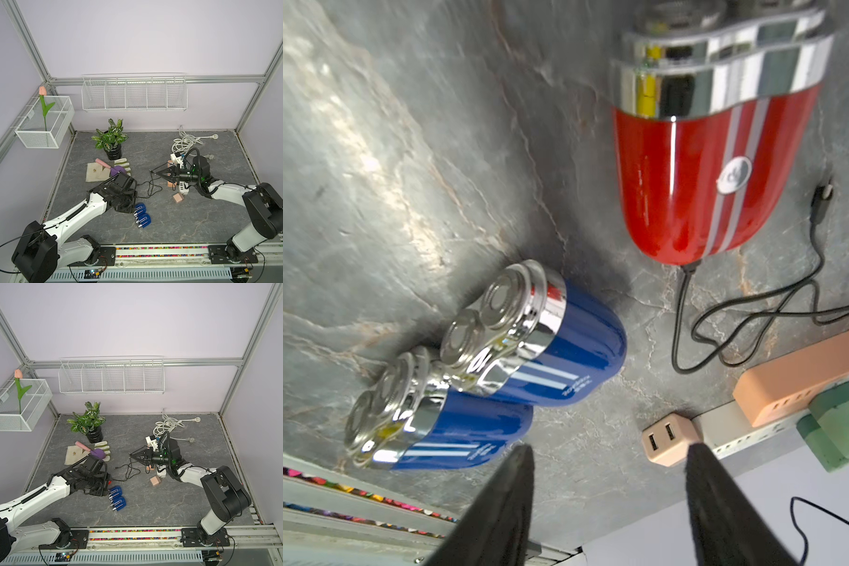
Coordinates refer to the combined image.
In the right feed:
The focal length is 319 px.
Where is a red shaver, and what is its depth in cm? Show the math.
Location: (700, 162)
Endpoints: (614, 133), (802, 133)
Size in the image = 802 - 614 = 188 px
Actual size ≈ 5.2 cm
Distance from the camera = focal length × actual size / size in the image = 319 × 5.2 / 188 = 8.8 cm
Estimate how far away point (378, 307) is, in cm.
11.9
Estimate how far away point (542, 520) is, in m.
0.397
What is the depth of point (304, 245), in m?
0.097
